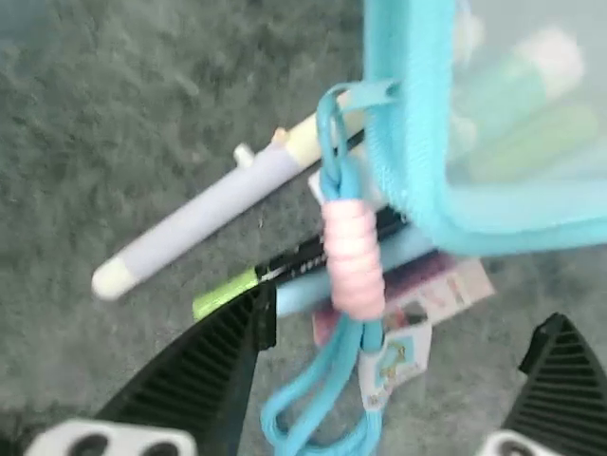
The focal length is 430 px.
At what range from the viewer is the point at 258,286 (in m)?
0.12

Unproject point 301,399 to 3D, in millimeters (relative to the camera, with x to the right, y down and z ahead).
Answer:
(-5, 65, 163)

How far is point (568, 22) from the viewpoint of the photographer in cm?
12.1

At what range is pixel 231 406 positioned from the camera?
9.0 centimetres

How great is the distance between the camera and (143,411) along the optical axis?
0.08m

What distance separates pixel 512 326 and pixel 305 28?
124mm

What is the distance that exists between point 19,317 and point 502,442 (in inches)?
6.13

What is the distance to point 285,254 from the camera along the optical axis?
14.2cm

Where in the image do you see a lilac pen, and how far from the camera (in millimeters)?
[190,223], 132 millimeters

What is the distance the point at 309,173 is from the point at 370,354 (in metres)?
0.06

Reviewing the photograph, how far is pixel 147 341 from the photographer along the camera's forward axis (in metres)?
0.15

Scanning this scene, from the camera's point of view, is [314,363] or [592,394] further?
[314,363]

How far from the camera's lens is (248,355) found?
10.7cm

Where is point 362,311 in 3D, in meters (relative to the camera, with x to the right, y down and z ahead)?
(0.014, 0.023, 0.122)

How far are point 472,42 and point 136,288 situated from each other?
132mm

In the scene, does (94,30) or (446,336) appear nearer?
(94,30)

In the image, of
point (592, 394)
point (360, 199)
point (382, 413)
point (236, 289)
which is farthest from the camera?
point (382, 413)

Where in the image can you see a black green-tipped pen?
(237,285)

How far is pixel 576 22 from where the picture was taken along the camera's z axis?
4.77 inches
